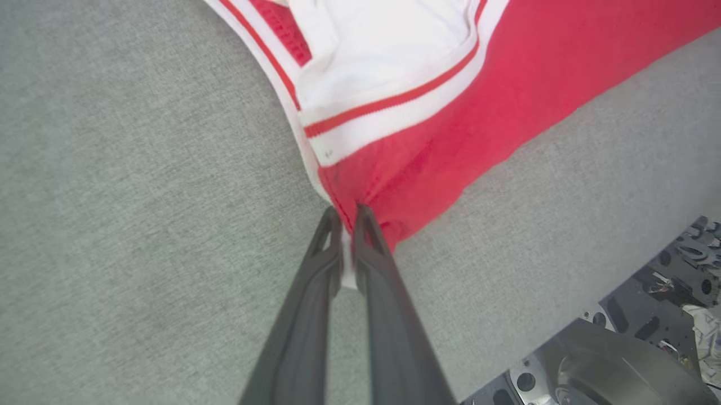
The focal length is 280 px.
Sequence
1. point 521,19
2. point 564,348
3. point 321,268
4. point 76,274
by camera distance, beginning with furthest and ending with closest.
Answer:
point 564,348
point 521,19
point 76,274
point 321,268

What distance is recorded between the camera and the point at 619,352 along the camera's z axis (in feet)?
1.004

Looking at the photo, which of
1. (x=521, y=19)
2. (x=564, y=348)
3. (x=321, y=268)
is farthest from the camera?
(x=564, y=348)

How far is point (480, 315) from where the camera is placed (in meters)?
0.159

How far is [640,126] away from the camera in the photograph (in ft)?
0.561

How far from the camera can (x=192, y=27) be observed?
13.3 centimetres

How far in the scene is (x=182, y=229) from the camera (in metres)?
0.129

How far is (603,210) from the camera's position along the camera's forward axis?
16.9 cm

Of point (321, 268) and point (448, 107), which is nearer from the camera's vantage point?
point (321, 268)

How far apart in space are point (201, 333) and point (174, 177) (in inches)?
3.03

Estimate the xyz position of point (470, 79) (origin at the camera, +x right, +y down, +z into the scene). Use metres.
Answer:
(0.056, -0.058, 0.137)

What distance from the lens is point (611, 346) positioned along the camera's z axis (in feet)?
1.044

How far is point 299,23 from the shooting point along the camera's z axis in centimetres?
12.4

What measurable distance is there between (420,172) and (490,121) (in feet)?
0.160

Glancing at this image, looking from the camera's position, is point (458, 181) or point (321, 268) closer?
point (321, 268)

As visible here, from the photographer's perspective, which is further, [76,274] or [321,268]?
[76,274]

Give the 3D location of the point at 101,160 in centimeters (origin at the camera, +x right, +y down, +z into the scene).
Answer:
(-12.4, -1.6, 12.6)

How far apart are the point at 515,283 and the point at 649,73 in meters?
0.166

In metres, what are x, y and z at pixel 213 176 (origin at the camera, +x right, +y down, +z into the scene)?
(-0.071, -0.008, 0.131)

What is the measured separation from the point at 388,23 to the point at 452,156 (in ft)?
0.237

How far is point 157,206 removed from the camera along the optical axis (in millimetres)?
128

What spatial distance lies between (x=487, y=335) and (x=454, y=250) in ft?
0.190
